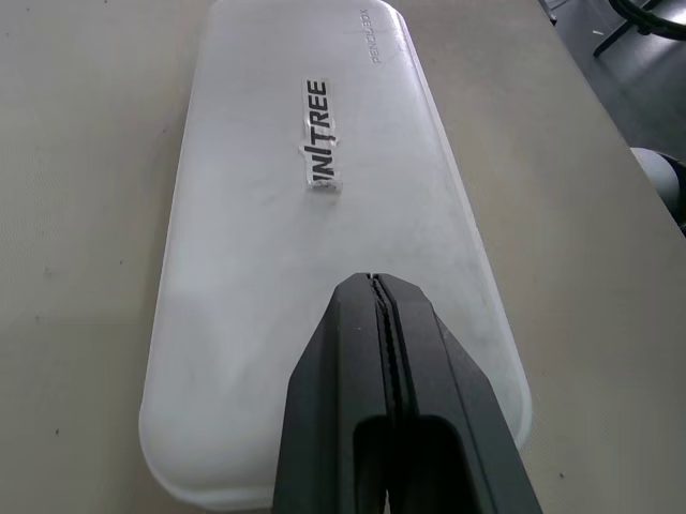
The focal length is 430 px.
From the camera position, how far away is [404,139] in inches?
5.56

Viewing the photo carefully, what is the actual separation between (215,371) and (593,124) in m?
0.22

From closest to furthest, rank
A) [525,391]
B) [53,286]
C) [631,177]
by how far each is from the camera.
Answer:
1. [525,391]
2. [53,286]
3. [631,177]

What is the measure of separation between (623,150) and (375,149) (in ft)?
0.50

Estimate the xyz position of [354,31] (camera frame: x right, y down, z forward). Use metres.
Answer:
(0.005, -0.097, 0.177)

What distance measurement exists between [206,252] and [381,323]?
6.2cm

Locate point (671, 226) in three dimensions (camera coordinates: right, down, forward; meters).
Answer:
(0.147, -0.015, 0.186)

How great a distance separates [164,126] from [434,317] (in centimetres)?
14.0

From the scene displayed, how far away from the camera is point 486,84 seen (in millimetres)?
219

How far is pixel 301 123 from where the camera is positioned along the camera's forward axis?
0.456ft

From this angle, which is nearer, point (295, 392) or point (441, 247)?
point (295, 392)

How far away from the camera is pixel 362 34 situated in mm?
178

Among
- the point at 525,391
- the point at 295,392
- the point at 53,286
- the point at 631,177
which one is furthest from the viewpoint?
the point at 631,177

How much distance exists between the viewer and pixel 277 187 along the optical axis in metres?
0.12

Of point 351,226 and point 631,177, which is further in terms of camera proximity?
point 631,177

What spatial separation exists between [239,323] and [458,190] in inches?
3.11

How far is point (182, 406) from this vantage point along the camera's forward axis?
0.09m

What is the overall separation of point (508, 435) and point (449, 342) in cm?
1.6

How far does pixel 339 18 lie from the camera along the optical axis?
180 millimetres

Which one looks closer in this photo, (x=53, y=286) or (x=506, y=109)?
(x=53, y=286)

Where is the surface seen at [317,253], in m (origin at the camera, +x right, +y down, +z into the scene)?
(-0.006, -0.002, 0.114)

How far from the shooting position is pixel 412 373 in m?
0.06

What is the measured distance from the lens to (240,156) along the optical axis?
0.433 feet
